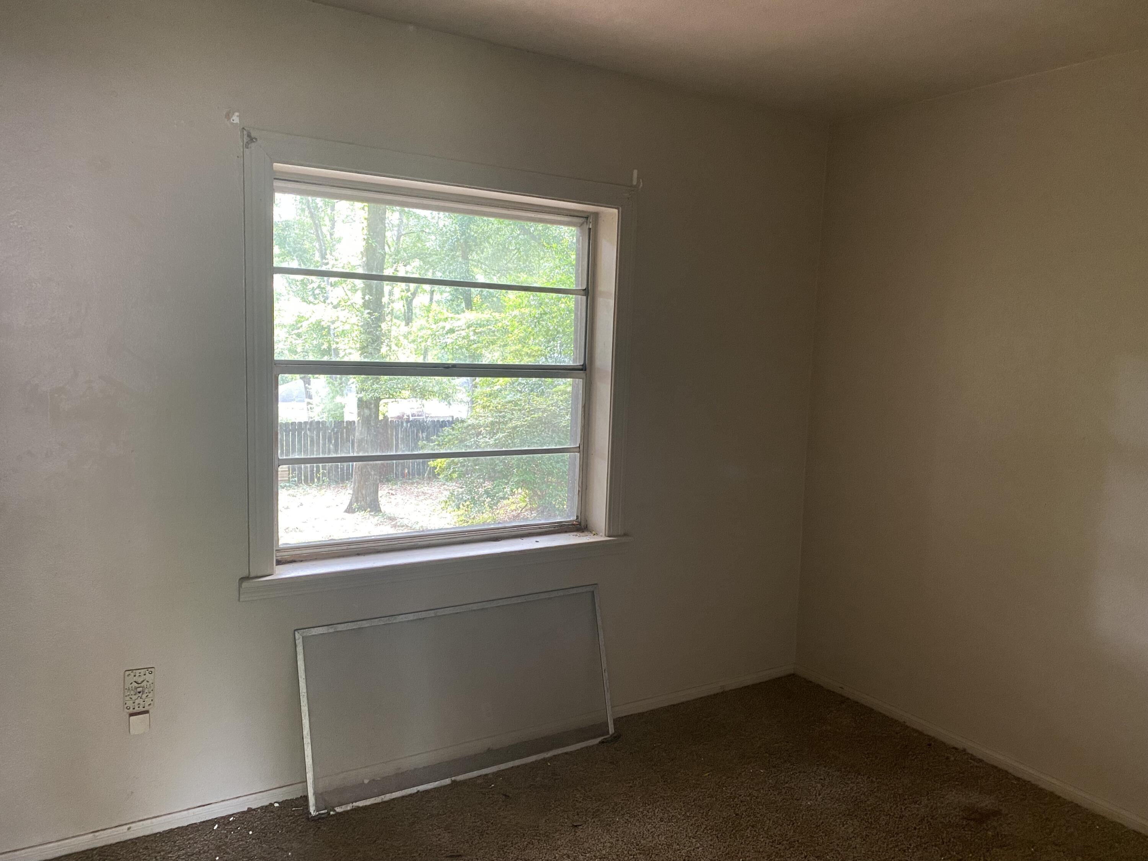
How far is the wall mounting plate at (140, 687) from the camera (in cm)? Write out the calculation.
Edge pixels: (139, 668), (139, 711)
True span ≈ 12.4 cm
Span in pixels = 711 - 668 = 43 px
Focal length ≈ 860 px
Distance = focal length * true span / span in pixels = 860 * 12.4 / 43 = 248.0 cm
